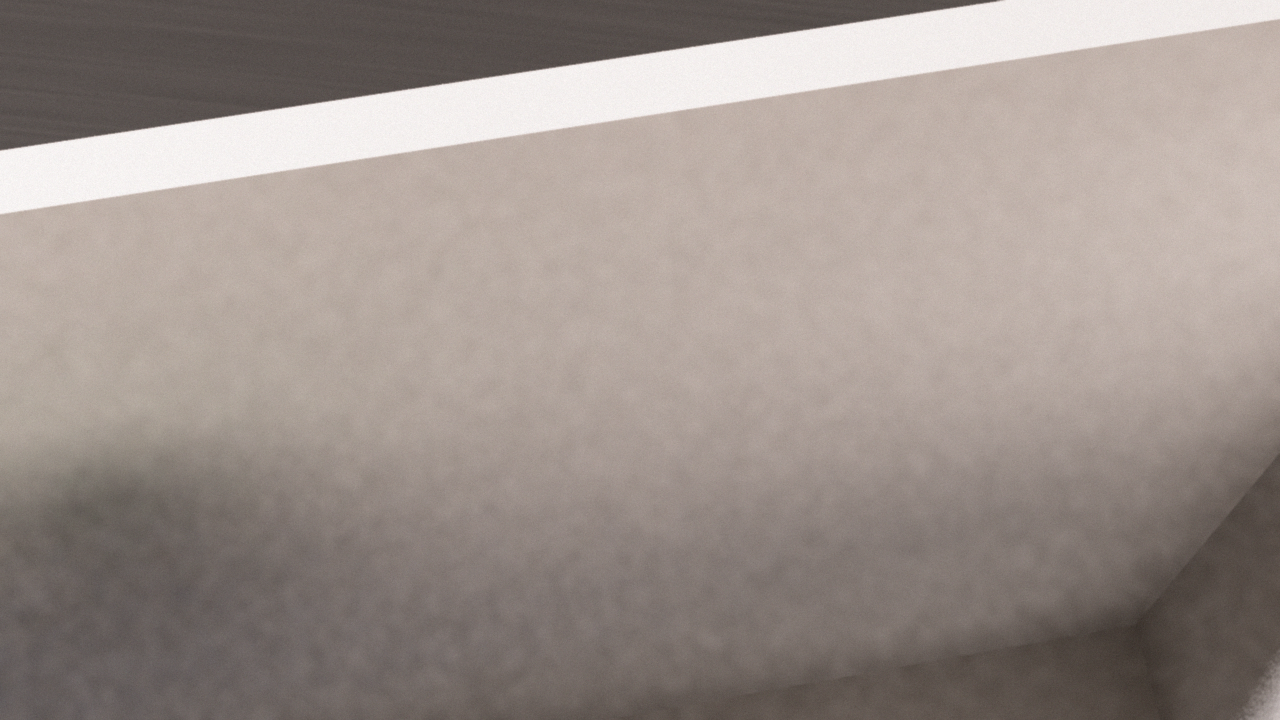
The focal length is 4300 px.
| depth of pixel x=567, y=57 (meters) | 0.610 |
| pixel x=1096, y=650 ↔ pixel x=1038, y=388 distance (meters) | 0.123 |
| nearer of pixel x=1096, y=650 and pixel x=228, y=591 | pixel x=228, y=591 |
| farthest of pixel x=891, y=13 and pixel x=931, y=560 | pixel x=891, y=13 |
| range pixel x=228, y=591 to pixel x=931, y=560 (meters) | 0.098 |
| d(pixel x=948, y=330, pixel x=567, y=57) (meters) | 0.176 |
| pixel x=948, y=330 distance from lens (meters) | 0.444 |
